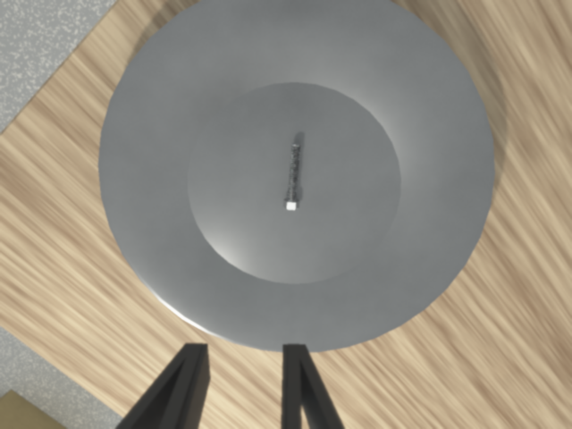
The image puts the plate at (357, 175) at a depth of 26 cm.
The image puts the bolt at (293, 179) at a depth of 26 cm.
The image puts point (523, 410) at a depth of 34 cm.
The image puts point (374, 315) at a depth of 29 cm.
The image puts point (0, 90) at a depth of 118 cm.
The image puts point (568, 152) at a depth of 25 cm.
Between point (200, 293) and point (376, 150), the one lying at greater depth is point (200, 293).
